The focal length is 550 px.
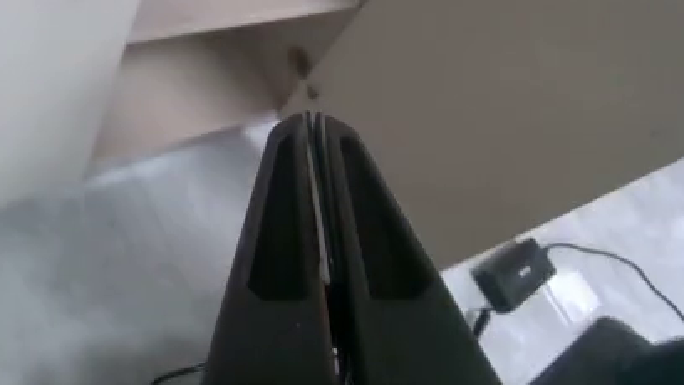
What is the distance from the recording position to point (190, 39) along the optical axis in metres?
0.92

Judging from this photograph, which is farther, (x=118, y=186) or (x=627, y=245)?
(x=627, y=245)

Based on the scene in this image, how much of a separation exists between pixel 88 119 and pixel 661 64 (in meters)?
0.63

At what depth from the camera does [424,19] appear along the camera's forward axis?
71.6cm

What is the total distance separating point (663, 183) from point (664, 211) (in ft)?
0.34

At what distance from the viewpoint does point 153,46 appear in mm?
868

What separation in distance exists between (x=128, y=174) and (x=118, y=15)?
47.4 centimetres

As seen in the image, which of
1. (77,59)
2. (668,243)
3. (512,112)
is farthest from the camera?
(668,243)

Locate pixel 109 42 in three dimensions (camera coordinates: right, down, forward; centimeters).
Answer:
(-22.3, -14.4, 49.6)

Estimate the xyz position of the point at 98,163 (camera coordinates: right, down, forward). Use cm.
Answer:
(-34.8, -4.2, 74.6)

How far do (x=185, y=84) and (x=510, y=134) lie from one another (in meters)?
0.51

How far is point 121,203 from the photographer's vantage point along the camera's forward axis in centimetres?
87.0

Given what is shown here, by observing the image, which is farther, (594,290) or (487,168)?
(594,290)

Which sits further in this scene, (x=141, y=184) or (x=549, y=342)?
(x=549, y=342)

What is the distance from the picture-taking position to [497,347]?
116.6 centimetres

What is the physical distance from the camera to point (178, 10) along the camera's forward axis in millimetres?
583

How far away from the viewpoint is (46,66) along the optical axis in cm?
47.2

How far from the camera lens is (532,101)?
2.277 feet

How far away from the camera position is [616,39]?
0.61m

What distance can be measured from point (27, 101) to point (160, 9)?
0.561 ft

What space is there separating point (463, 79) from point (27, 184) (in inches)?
22.91

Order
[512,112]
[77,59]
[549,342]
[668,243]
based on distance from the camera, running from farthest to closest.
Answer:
1. [668,243]
2. [549,342]
3. [512,112]
4. [77,59]

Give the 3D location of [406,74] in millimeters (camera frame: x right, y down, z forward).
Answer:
(88, -166, 773)
